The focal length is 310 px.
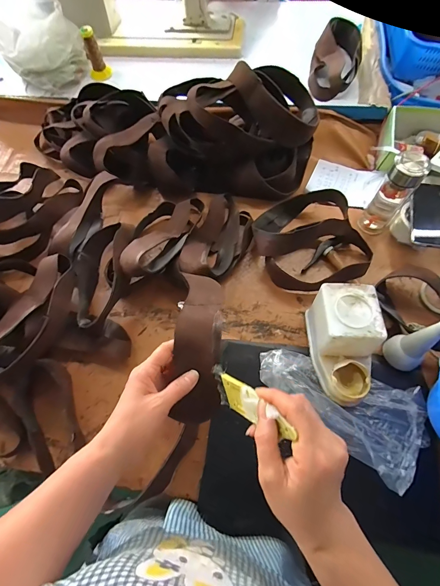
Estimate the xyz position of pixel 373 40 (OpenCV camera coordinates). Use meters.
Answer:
(0.443, -0.726, 0.901)

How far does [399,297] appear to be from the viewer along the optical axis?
26.84 inches

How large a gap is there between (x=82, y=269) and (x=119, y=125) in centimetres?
39.0

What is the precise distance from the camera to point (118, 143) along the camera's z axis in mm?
727

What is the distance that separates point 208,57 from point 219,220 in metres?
0.54

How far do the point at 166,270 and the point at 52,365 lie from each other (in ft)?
0.99

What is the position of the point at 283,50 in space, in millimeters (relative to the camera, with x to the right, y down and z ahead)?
(213, -820, 1059)

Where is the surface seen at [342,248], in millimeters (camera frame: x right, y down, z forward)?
(295, -108, 754)

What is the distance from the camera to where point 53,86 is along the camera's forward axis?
2.873 feet

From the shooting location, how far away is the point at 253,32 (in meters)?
1.06

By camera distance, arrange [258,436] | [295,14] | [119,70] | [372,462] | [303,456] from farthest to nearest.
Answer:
1. [295,14]
2. [119,70]
3. [372,462]
4. [258,436]
5. [303,456]

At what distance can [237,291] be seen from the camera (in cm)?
71.3

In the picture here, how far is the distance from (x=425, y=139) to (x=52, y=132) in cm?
98.4

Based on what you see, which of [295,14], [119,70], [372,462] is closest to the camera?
[372,462]

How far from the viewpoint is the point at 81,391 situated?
0.64 m

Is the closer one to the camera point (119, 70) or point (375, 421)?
point (375, 421)

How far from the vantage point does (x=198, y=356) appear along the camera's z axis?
374mm

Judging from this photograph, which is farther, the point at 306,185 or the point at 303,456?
the point at 306,185

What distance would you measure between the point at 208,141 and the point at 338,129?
15.38 inches

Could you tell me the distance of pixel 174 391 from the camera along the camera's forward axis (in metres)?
0.35

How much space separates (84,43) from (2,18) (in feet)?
0.66

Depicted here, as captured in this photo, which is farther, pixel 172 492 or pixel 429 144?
pixel 429 144

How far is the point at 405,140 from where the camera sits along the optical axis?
85.3 cm
